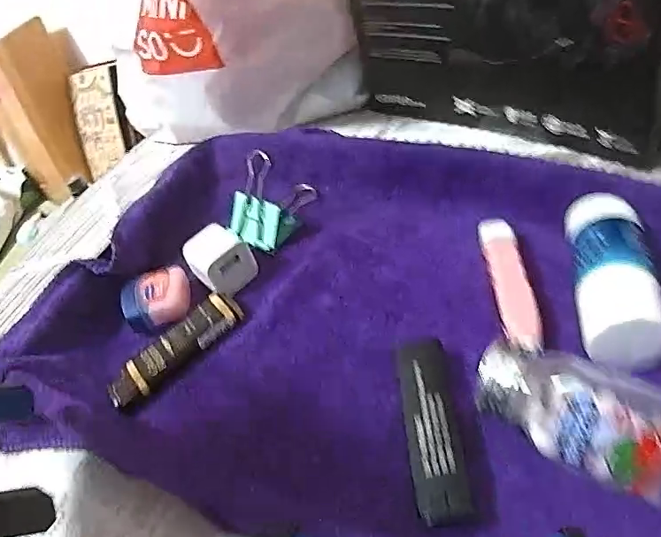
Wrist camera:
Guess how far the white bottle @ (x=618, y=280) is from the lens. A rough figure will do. ~19 cm
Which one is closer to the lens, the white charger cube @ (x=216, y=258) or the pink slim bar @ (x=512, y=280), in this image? The pink slim bar
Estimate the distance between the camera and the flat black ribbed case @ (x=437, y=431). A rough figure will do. ~19 cm
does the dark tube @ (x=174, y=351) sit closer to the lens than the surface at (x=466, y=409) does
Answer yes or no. No
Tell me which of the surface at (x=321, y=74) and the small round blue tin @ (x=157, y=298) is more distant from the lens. The surface at (x=321, y=74)
